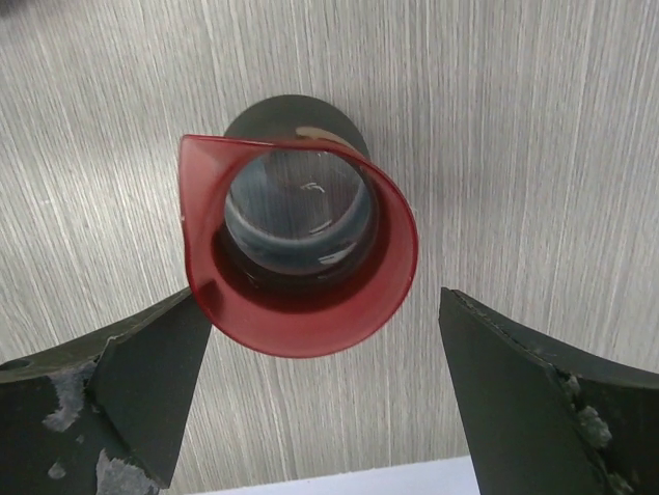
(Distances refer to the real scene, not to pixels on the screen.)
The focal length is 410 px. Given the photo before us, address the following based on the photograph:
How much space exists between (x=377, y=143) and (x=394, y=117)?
0.71 inches

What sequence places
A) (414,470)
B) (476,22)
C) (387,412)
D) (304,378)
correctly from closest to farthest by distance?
(476,22), (304,378), (387,412), (414,470)

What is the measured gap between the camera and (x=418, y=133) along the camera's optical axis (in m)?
0.25

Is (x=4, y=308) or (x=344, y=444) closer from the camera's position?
(x=4, y=308)

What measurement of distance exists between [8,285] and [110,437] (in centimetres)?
23.3

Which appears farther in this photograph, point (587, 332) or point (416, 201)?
point (587, 332)

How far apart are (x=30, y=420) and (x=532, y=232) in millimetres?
291

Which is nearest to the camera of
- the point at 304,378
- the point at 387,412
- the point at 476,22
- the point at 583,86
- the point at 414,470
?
the point at 476,22

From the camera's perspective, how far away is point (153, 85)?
0.22 m

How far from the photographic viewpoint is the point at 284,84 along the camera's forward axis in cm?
22.7

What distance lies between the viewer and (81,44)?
0.687 feet

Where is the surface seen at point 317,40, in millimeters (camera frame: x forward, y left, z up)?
(221, 7, 113)

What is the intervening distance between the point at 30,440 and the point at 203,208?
0.08m

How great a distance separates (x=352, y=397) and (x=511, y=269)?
155mm

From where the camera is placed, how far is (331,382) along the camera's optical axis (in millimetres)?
310

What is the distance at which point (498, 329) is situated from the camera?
0.10 metres

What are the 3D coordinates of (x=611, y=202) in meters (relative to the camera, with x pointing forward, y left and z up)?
(0.279, -0.196, 0.031)

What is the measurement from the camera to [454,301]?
132 mm

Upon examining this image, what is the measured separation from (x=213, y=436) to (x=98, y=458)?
26.6 cm

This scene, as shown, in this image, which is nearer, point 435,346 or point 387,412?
point 435,346

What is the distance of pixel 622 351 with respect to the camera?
13.10 inches

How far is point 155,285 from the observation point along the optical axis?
26.4 centimetres

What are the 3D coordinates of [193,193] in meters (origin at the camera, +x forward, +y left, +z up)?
(0.127, 0.043, 0.017)
